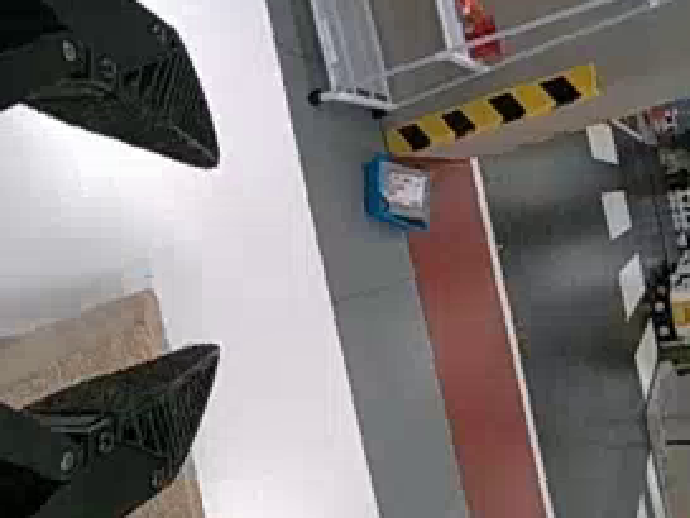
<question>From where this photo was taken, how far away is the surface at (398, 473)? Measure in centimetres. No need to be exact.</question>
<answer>~180cm</answer>
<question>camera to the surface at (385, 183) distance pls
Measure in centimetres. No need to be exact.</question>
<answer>~192cm</answer>
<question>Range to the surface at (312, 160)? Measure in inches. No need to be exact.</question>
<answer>~68in</answer>
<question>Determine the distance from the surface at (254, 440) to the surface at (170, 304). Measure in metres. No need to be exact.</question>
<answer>~0.09m</answer>
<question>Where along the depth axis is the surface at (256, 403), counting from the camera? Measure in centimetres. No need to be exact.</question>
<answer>~33cm</answer>
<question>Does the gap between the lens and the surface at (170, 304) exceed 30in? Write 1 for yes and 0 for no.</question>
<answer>0</answer>
